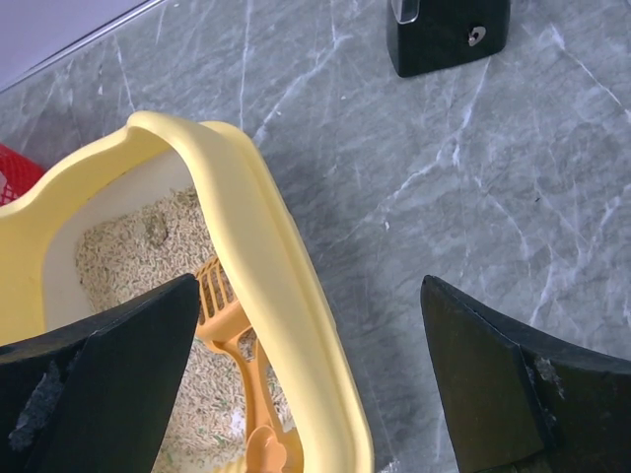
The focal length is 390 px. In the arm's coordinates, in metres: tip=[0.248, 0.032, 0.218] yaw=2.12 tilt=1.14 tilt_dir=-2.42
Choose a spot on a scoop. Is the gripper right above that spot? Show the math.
Scoop: pixel (237, 345)
Where the gripper would land: (404, 308)
Error right in the picture ≈ -0.140 m
Error up in the picture ≈ -0.032 m
Picture right, in the arm's axes = (cos(yaw), sin(yaw)) = (cos(2.12), sin(2.12)) = (-0.522, 0.853)
Picture up, in the arm's axes = (-sin(yaw), cos(yaw)) = (-0.853, -0.522)
Move = error right * picture right + error up * picture up = -0.140 * (-0.522, 0.853) + (-0.032) * (-0.853, -0.522) = (0.100, -0.103) m
Goal = tip + move = (0.248, 0.032) + (0.100, -0.103) = (0.348, -0.071) m
Distance to move = sqrt(0.100^2 + (-0.103)^2) = 0.144 m
Lined up (within 0.02 m)? 0.144 >= 0.02, so no
